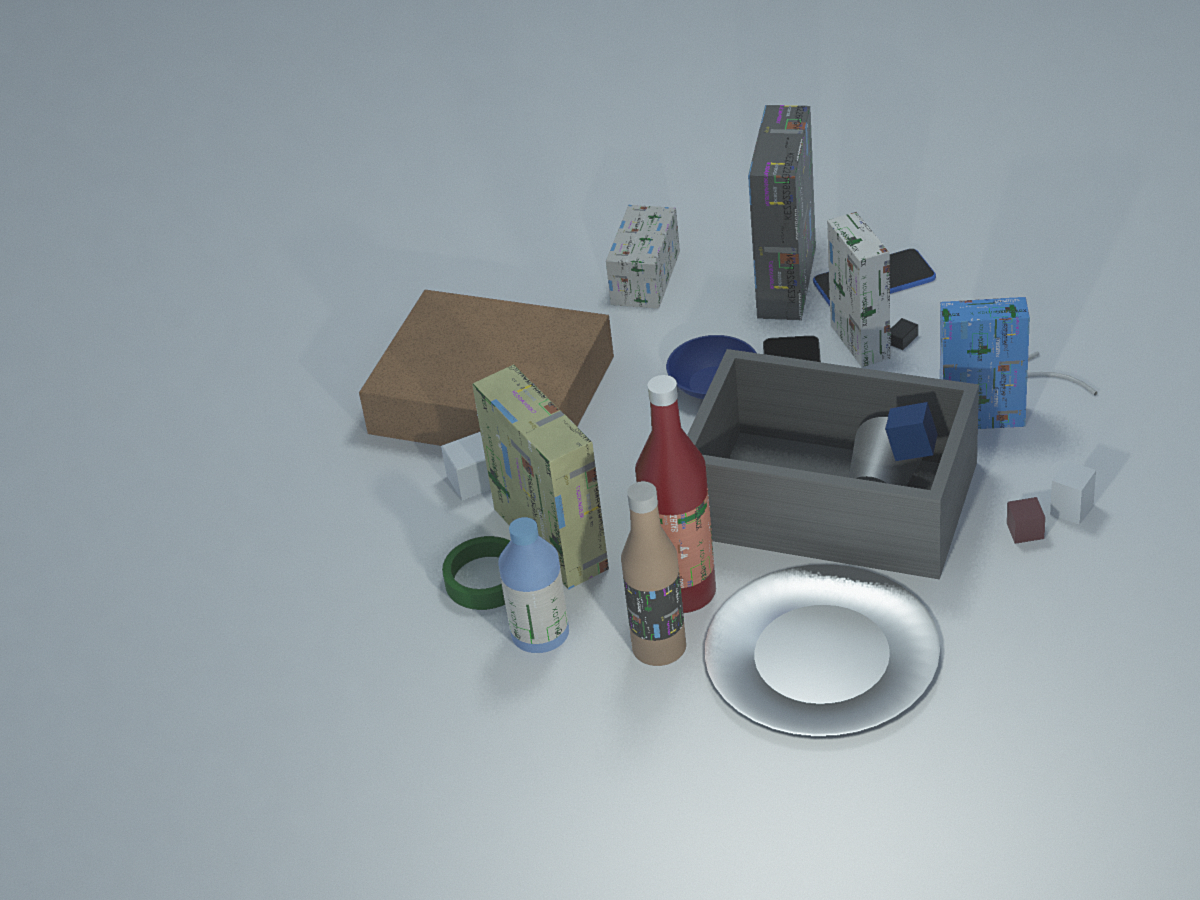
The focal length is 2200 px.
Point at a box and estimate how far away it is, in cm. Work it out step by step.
Location: (782, 211)
Edges: (778, 105), (786, 319)
Apparent size = sqrt((786 - 778)^2 + (319 - 105)^2) = 214 px
True size: about 27.2 cm
Depth = focal length * true size / apparent size = 2200 * 27.2 / 214 = 279.6 cm
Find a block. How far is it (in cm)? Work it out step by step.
Location: (911, 431)
Edges: (907, 406), (915, 457)
Apparent size = sqrt((915 - 907)^2 + (457 - 406)^2) = 52 px
True size: about 5.8 cm
Depth = focal length * true size / apparent size = 2200 * 5.8 / 52 = 245.4 cm
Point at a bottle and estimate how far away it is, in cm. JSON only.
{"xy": [679, 493], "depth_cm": 233.2}
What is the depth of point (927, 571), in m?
2.45
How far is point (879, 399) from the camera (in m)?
2.56
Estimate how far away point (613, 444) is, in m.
2.68
